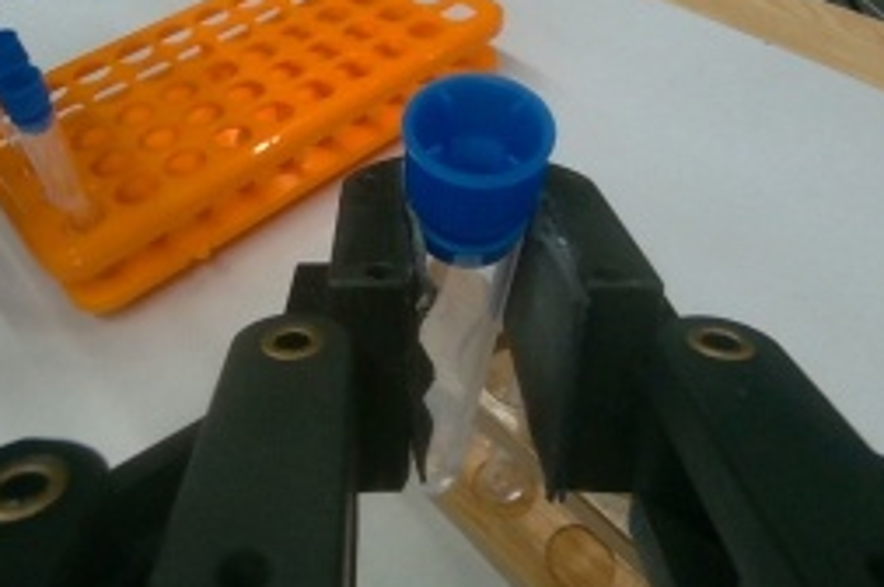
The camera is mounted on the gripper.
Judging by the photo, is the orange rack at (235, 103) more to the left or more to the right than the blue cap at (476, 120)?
Left
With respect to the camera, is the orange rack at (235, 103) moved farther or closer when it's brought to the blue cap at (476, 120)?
Closer
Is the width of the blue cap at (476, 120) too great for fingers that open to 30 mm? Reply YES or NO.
NO
